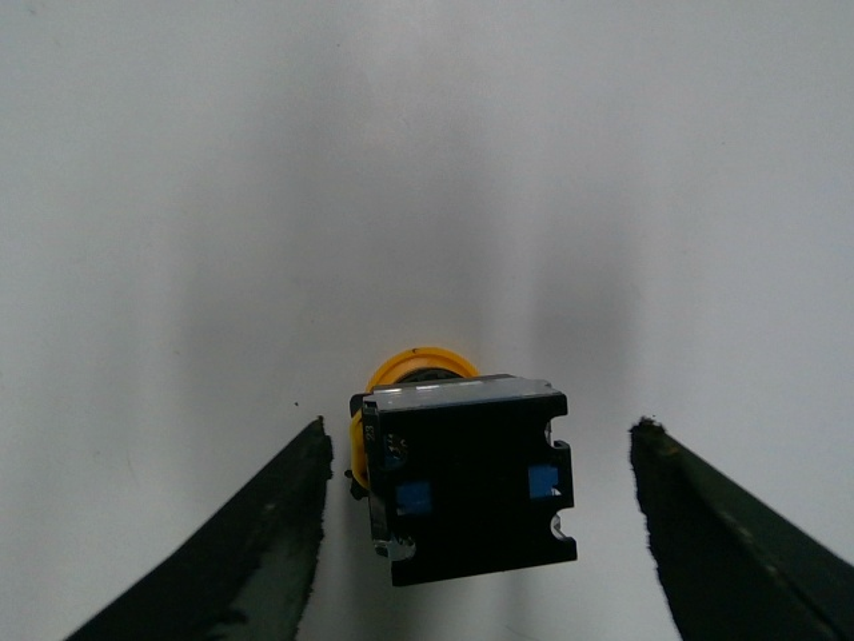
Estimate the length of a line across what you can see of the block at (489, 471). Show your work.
Real size ≈ 3.6 cm
Edge pixels: (367, 488), (570, 461)
Size in pixels = √((570 − 367)² + (488 − 461)²) = 205 px
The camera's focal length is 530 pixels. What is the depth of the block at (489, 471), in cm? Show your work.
Depth = focal length × real size / size in pixels = 530 × 3.6 / 205 = 9.3 cm
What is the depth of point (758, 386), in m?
0.182
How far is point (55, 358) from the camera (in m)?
0.151
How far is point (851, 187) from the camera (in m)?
0.189
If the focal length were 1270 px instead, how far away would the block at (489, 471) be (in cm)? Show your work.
Depth = focal length × real size / size in pixels = 1270 × 3.6 / 205 = 22.3 cm
